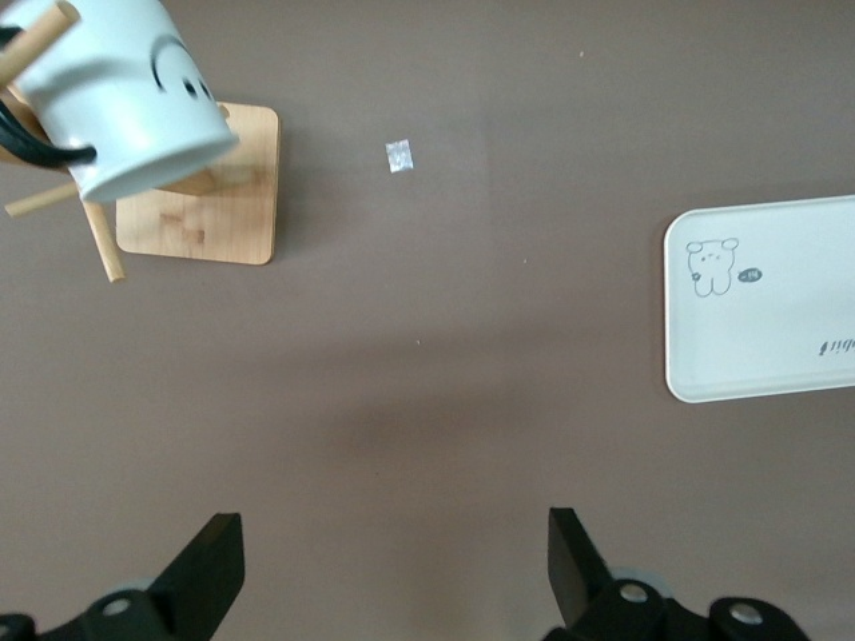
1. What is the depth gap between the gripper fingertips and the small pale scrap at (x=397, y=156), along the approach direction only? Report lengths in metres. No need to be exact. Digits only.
0.40
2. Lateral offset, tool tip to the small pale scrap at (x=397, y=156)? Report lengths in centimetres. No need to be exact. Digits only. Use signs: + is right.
-3
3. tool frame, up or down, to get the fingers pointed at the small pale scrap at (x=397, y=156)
up
